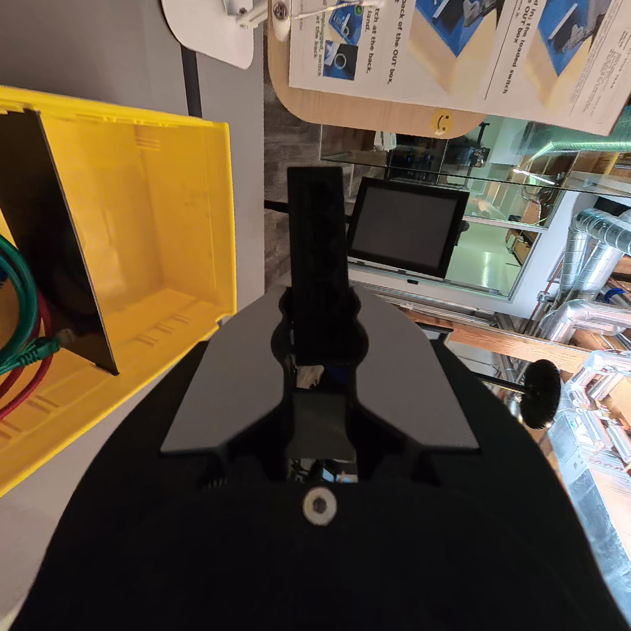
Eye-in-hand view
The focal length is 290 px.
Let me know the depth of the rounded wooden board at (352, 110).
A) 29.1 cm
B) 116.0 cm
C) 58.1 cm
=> A) 29.1 cm
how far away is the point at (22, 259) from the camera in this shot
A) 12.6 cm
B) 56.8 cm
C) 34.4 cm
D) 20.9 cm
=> D) 20.9 cm
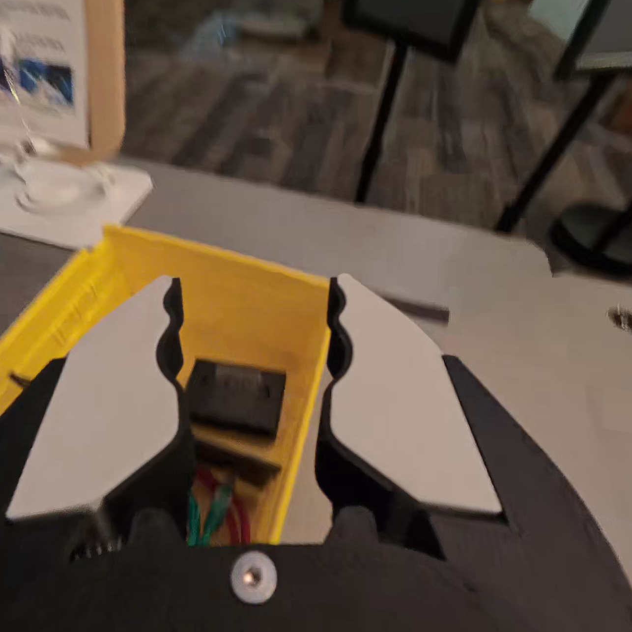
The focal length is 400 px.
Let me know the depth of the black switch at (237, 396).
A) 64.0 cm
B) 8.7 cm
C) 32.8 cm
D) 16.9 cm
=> C) 32.8 cm
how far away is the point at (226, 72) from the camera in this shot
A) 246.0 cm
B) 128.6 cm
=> A) 246.0 cm
